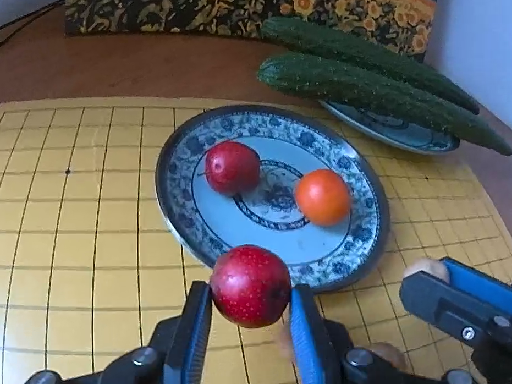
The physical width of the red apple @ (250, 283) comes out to 3 cm.
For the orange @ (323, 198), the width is 3 cm.
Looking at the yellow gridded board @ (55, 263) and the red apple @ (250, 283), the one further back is the yellow gridded board.
